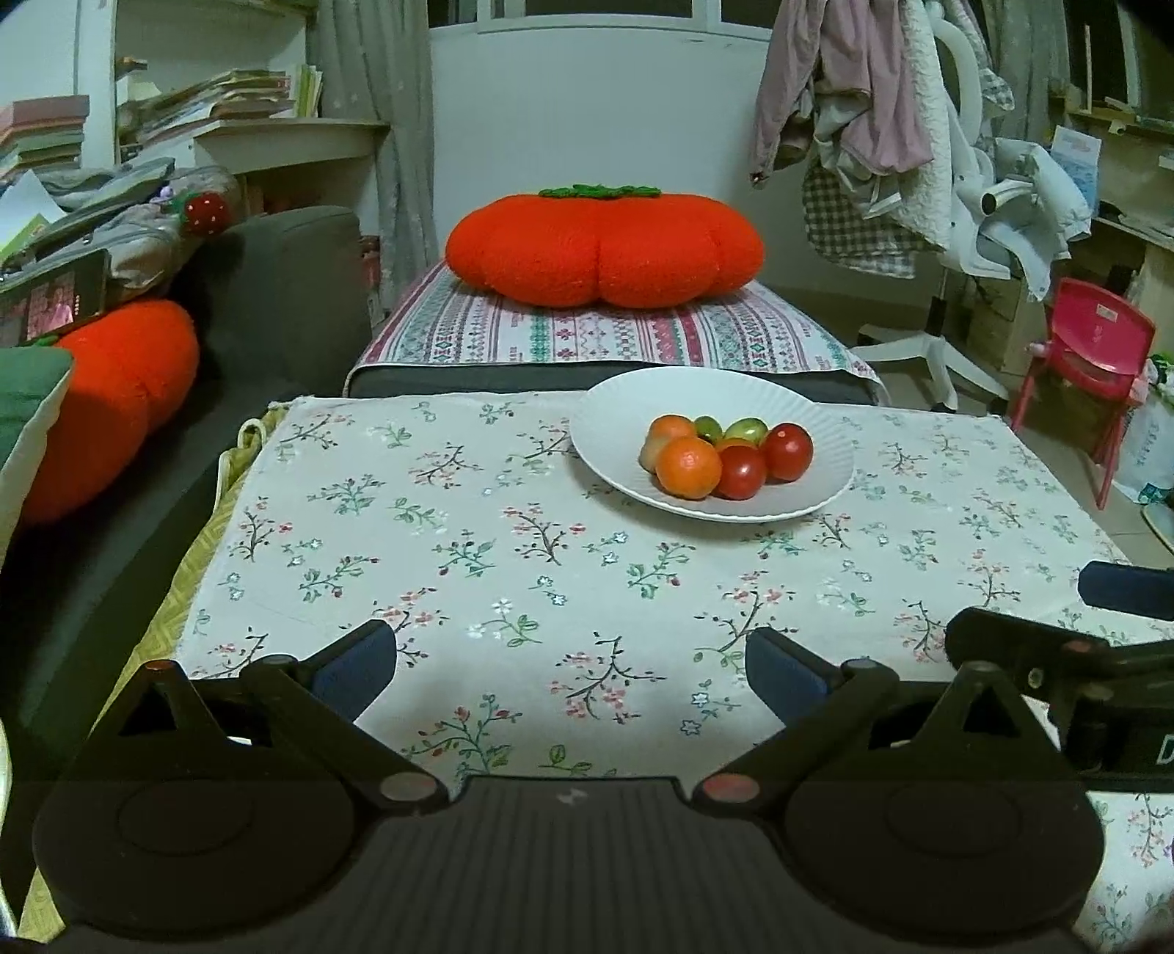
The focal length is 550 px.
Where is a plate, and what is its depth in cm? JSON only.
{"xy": [609, 425], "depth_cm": 41.6}
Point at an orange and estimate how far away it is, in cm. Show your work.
Location: (687, 465)
Opposite edges: (655, 468), (721, 468)
Apparent size = 721 - 655 = 66 px
Physical size ~ 4.3 cm
Depth = focal length * physical size / apparent size = 550 * 4.3 / 66 = 35.8 cm
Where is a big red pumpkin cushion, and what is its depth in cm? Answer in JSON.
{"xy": [654, 249], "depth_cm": 47.5}
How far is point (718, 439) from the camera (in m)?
0.413
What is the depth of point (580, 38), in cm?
136.1
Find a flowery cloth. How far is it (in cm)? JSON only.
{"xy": [572, 627], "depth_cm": 29.3}
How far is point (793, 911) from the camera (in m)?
0.038
